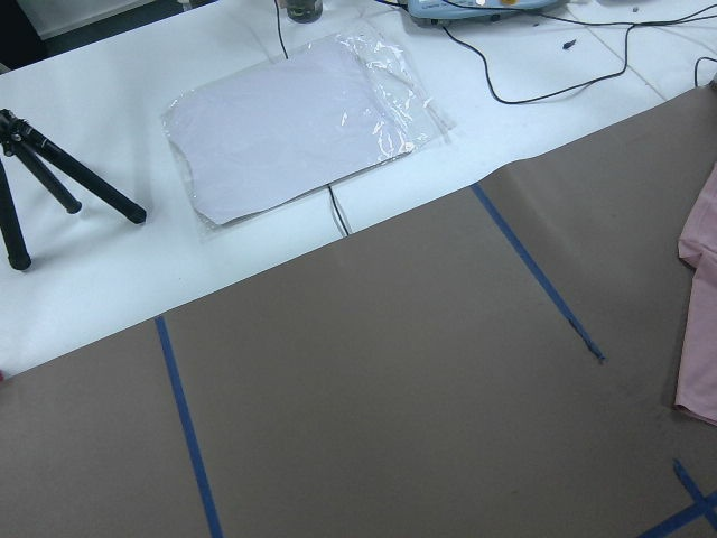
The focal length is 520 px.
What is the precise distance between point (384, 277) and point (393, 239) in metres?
0.05

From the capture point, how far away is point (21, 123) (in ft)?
2.12

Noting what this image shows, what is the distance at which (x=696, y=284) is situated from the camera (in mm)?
556

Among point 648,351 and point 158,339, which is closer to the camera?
point 648,351

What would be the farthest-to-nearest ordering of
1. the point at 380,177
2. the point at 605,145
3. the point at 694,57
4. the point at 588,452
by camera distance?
the point at 694,57 → the point at 380,177 → the point at 605,145 → the point at 588,452

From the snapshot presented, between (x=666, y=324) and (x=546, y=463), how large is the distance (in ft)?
0.65

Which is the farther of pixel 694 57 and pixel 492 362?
pixel 694 57

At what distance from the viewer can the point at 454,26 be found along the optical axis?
94.9cm

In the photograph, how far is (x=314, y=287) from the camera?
587mm

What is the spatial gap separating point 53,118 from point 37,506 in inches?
26.70

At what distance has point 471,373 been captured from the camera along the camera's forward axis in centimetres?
52.6

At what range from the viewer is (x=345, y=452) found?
0.50 m

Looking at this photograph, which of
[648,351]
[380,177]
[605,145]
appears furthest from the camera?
[380,177]

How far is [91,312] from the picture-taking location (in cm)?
70.4

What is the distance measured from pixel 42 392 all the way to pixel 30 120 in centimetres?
57.9

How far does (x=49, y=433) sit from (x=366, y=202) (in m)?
0.48

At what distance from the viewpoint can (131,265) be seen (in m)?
0.74

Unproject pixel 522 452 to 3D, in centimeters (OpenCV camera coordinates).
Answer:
(15.3, 16.8, 48.6)

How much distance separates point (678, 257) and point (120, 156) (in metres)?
0.81

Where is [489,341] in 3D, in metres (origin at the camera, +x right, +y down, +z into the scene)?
(0.135, 0.072, 0.541)

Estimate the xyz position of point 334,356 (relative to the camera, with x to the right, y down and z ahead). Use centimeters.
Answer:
(-2.6, 8.9, 54.5)

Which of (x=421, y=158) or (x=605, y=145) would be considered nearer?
(x=605, y=145)

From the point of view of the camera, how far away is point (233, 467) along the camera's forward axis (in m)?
0.50
